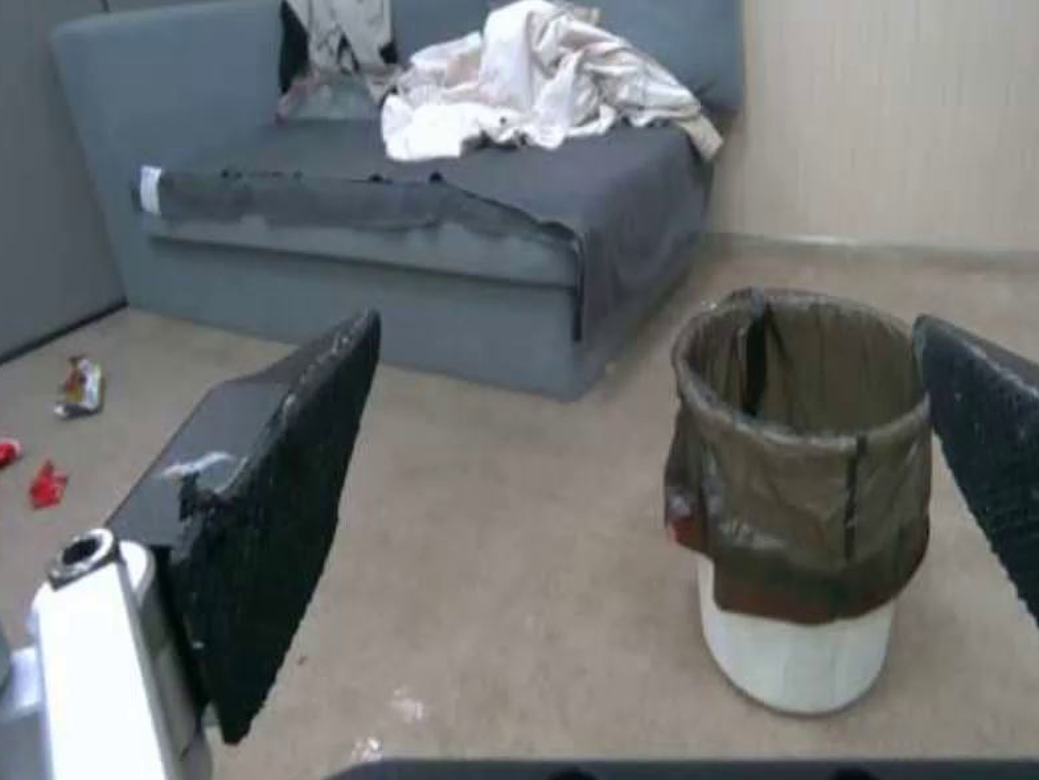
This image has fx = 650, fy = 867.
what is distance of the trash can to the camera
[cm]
53.6
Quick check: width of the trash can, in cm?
23.6
